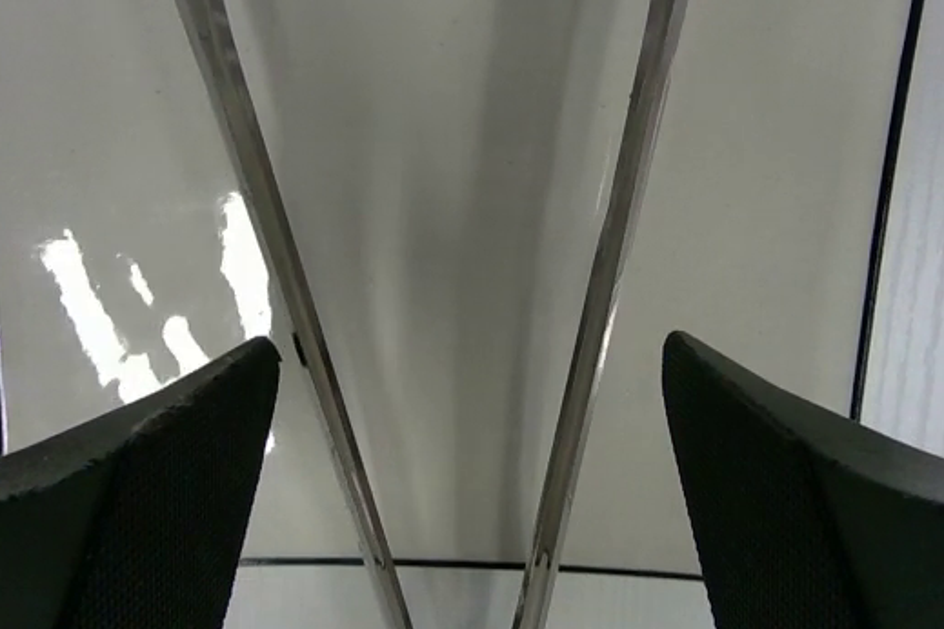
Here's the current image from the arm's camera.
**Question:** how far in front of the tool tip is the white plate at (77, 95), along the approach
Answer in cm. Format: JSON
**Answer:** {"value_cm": 5.4}

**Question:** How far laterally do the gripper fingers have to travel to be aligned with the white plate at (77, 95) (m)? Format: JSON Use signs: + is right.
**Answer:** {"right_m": -0.090}

